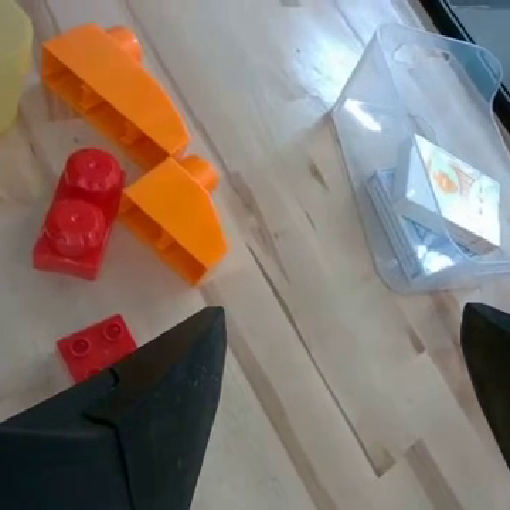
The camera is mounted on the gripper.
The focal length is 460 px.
[request] What's the sideways direction that gets the gripper clear of the small red brick at pixel 98,344?
A. left
B. right
[reply] B
[request] Does the red round-stud brick at pixel 80,213 sit left of your fingertips?
A. No
B. Yes
[reply] B
[request] For reaching the red round-stud brick at pixel 80,213, does the small red brick at pixel 98,344 go up or down in the picture?
A. down
B. up
[reply] B
